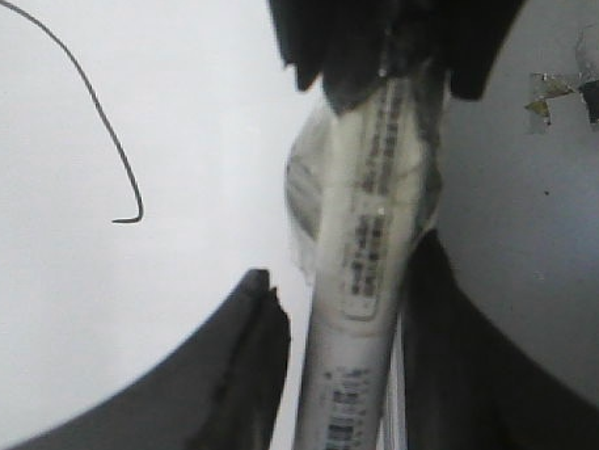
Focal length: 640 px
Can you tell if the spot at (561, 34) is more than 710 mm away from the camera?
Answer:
yes
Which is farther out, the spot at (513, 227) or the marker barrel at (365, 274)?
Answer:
spot at (513, 227)
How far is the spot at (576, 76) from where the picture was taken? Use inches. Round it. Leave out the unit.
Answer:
40
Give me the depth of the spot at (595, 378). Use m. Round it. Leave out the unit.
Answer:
1.01
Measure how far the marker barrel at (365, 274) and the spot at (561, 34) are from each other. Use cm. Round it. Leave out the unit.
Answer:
107
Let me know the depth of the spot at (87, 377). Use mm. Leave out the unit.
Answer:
316
